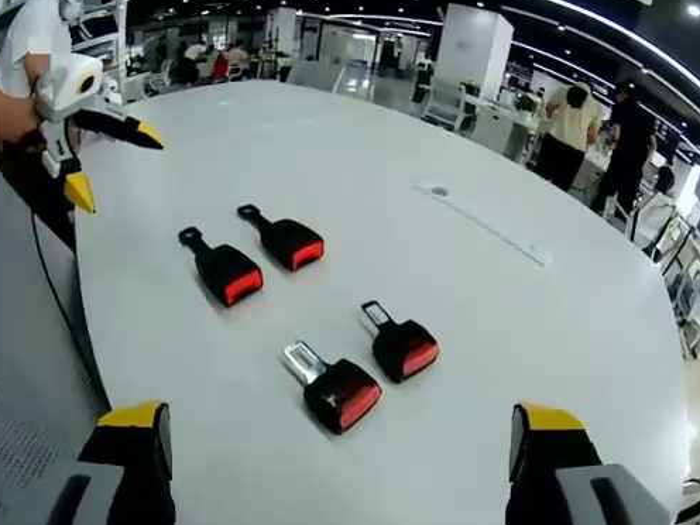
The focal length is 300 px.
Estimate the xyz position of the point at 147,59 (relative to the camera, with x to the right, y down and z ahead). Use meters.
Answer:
(-3.067, -3.312, 3.093)

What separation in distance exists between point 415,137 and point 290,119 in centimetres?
42.8

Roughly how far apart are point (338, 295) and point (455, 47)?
542.2 cm

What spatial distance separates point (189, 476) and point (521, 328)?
409mm

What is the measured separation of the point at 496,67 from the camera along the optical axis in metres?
3.654

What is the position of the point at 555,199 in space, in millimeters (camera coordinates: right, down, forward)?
(738, -237, 878)

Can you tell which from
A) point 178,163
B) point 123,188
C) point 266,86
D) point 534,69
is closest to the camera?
point 123,188

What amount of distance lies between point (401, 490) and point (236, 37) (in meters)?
5.592

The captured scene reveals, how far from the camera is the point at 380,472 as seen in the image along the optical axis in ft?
0.635

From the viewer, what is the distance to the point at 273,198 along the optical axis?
479mm

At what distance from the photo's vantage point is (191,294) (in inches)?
11.70

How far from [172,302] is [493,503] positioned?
0.377 meters

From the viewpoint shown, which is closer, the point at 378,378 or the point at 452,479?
the point at 452,479

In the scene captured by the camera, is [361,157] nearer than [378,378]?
No

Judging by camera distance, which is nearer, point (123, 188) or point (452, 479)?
point (452, 479)

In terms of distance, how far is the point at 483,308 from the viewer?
14.44 inches

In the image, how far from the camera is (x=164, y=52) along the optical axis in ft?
10.483

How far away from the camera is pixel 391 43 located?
4.403 m

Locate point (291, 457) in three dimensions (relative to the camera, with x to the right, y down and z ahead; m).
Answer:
(-0.043, 0.149, 0.191)

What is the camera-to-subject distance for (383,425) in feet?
0.744

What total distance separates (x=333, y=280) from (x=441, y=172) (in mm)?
530

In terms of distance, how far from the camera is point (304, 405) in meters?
0.229

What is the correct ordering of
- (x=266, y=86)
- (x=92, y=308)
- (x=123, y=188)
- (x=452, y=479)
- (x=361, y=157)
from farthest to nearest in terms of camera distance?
1. (x=266, y=86)
2. (x=361, y=157)
3. (x=123, y=188)
4. (x=92, y=308)
5. (x=452, y=479)
